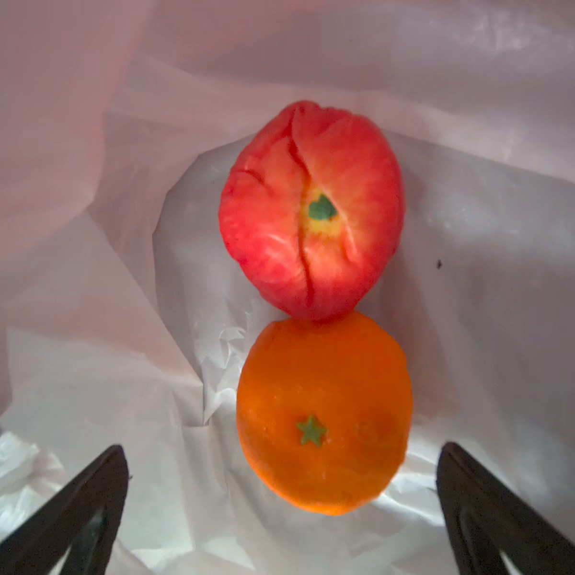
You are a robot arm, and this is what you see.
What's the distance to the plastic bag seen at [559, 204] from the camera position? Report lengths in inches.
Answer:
I'd estimate 5.2 inches.
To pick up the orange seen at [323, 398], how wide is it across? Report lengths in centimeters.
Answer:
Close to 6.5 centimeters.
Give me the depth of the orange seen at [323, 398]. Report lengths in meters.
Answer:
Its depth is about 0.109 meters.
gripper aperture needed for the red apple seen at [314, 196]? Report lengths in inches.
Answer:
Best guess: 2.5 inches.
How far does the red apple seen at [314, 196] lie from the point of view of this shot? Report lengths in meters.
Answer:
It's 0.107 meters away.
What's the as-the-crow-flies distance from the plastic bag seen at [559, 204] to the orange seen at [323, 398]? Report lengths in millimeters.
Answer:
Around 124 millimeters.
